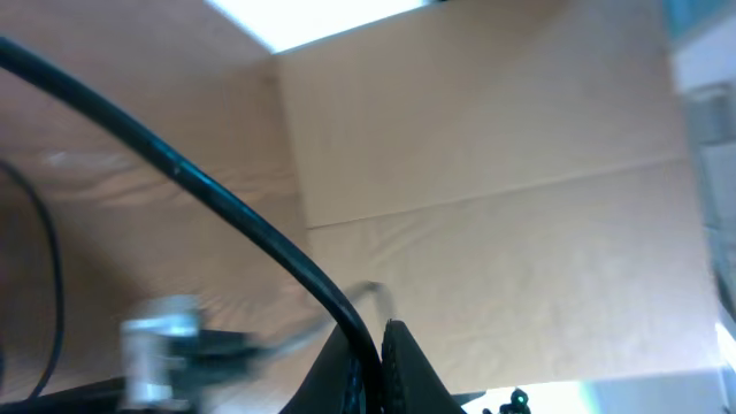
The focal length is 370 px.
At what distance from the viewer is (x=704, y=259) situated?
67.6 centimetres

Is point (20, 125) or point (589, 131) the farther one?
point (589, 131)

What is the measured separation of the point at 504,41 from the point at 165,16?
23.76 inches

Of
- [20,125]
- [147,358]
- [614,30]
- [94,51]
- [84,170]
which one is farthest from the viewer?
[614,30]

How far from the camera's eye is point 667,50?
67.5 centimetres

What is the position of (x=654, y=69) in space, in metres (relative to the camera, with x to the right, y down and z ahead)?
(0.523, -0.254, 0.681)

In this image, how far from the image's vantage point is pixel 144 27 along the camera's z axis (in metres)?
0.471

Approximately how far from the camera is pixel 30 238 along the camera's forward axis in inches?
12.01

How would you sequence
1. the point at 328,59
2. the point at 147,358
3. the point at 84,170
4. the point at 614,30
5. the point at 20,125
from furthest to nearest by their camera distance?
the point at 328,59 > the point at 614,30 > the point at 84,170 > the point at 20,125 > the point at 147,358

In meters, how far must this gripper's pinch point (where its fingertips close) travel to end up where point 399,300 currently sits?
0.745

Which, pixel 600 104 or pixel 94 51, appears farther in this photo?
pixel 600 104

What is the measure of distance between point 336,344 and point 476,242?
28.91 inches

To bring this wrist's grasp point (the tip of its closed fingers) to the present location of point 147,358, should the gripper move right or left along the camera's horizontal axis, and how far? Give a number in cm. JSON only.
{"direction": "left", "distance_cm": 9.5}

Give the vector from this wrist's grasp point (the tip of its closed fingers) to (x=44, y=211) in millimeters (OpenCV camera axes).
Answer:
(-281, -30, 223)

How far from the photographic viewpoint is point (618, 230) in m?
0.708

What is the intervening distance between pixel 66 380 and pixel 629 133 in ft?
2.899

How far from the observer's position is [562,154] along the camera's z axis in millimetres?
726

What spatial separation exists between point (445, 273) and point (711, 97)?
8.851 feet

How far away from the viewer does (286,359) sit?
2.095ft

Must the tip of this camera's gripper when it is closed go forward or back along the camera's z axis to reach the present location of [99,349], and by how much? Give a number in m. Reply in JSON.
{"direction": "forward", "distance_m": 0.248}

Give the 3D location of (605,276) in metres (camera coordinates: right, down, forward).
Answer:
(0.453, 0.134, 0.716)

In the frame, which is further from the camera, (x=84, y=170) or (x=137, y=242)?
(x=137, y=242)

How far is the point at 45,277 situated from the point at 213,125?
32.7cm

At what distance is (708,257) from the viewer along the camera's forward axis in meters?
0.674

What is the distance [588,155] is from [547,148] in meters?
0.074

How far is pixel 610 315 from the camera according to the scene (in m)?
0.718

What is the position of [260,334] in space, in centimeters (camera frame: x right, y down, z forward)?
(-18.0, 20.5, 60.3)
